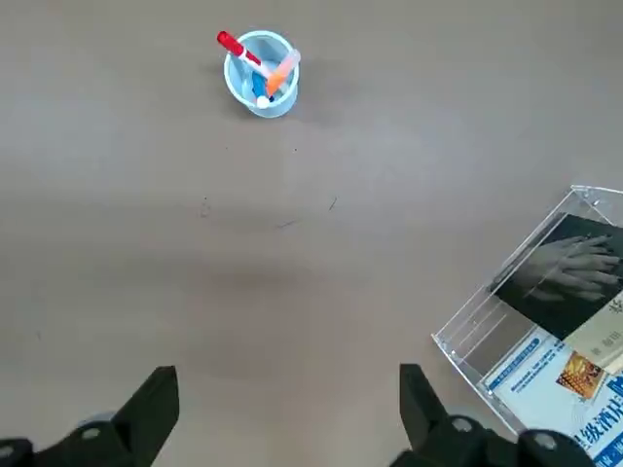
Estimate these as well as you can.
the spot at pixel (98, 447) camera distance (inches): 3.5
Euclidean the spot at pixel (114, 348)–the book at (570, 264) (inches): 27.4
the book at (570, 264) z distance from camera (inches): 19.7
estimated depth of the spot at pixel (114, 348) (inches): 24.2
lens-to-spot at pixel (226, 266) distance (inches): 23.3
